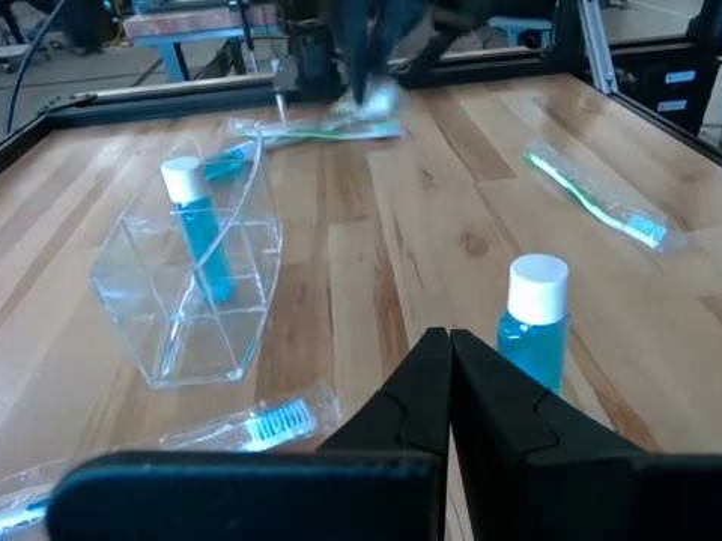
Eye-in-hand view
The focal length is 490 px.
Seen from the camera, the spot at x=712, y=247 lies at a depth of 32.2 cm.
Relative to the camera, the spot at x=277, y=209 sits at a depth of 42.8 cm.
Of the spot at x=519, y=160 and the spot at x=232, y=508, the one sitting further away is the spot at x=519, y=160.
